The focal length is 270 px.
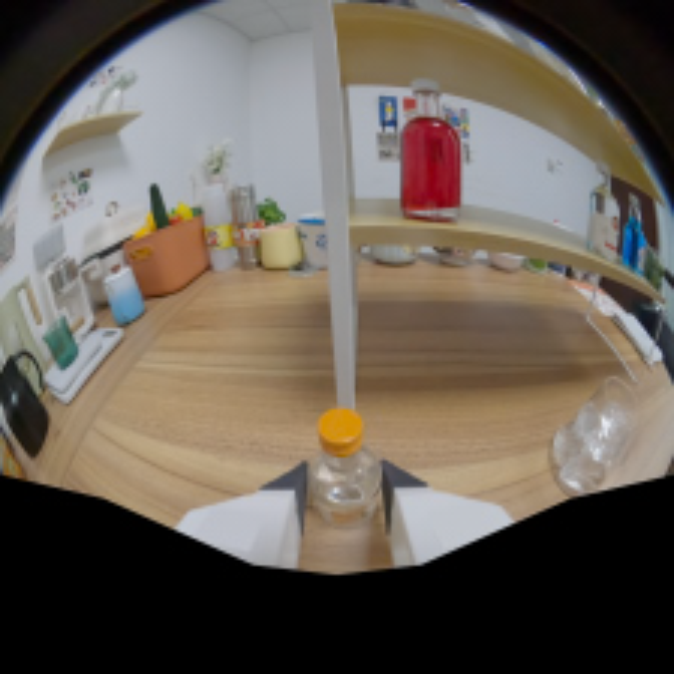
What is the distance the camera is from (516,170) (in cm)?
136.5

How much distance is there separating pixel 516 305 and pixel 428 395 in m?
0.29

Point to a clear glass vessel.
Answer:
(594,437)

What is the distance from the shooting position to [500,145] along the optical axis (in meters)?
1.28

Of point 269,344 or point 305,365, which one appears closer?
point 305,365

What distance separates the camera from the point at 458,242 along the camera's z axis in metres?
0.12

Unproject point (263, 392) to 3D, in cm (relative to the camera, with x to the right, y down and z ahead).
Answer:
(-7.4, 5.4, 25.2)

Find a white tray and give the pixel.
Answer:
(79,362)

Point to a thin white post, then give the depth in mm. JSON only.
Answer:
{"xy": [341, 227], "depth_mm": 122}

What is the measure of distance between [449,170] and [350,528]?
225 mm

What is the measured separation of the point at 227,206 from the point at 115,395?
0.46 metres

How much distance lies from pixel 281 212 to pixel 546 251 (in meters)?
1.33

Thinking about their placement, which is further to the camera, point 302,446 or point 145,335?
point 145,335

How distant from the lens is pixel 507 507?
130 millimetres

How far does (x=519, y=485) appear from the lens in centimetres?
14.2

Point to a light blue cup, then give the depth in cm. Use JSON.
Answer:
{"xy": [124, 293], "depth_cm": 37.8}

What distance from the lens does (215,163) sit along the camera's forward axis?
967 mm

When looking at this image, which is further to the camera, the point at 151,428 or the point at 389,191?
the point at 389,191

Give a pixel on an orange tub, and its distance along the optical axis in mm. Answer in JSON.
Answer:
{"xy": [170, 254], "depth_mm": 451}

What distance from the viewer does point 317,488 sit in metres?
0.11

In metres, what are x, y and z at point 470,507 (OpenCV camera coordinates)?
(0.046, 0.058, 0.067)

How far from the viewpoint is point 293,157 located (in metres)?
1.56

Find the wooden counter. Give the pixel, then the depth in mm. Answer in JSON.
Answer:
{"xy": [227, 377], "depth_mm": 272}
